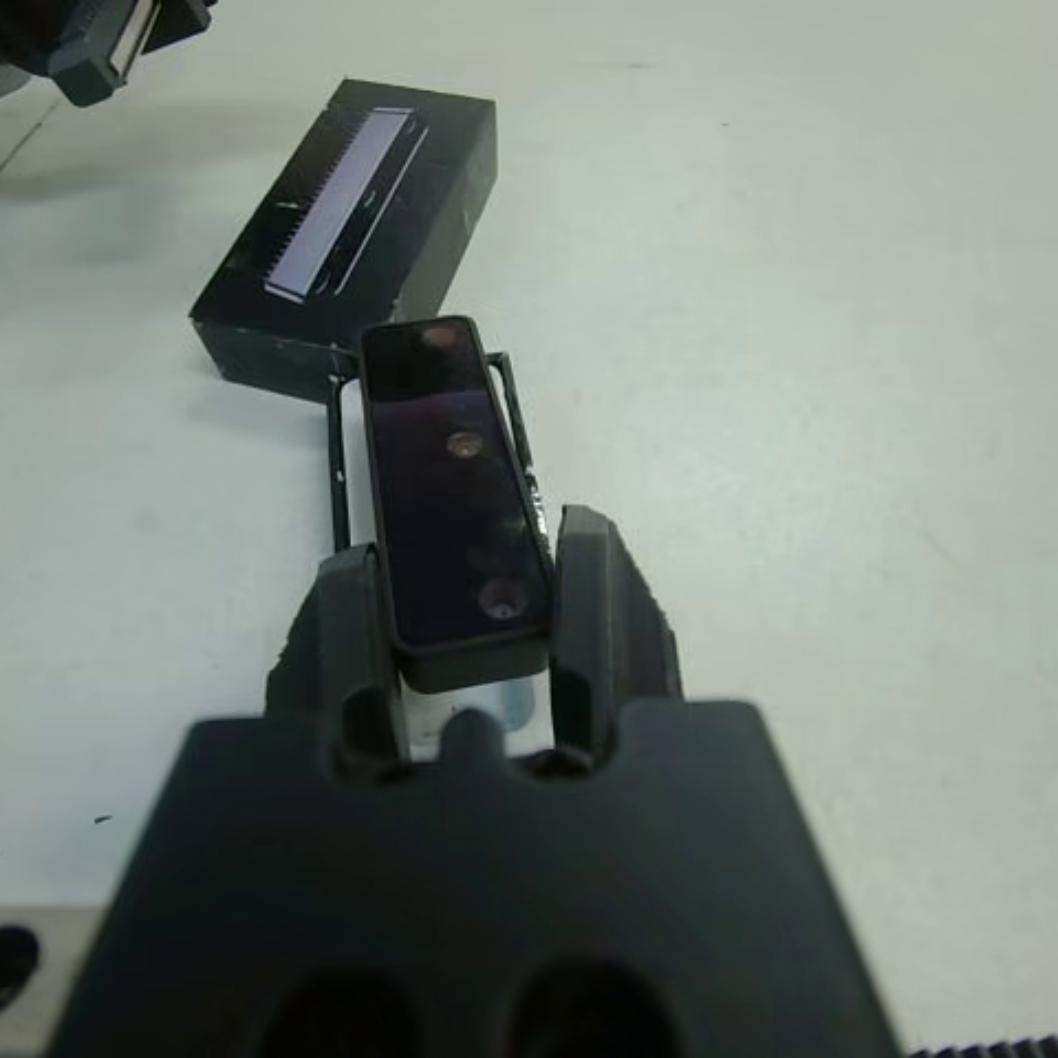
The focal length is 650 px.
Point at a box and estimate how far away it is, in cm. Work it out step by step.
Position in the image: (355, 241)
Opposite edges: (274, 183), (445, 296)
Span in the image = sqrt((445 - 274)^2 + (296 - 183)^2) = 205 px
Actual span: about 5.9 cm
Depth = focal length * actual span / span in the image = 650 * 5.9 / 205 = 18.7 cm
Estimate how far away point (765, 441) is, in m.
0.180
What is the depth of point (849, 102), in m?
0.242
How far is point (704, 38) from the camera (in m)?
0.263
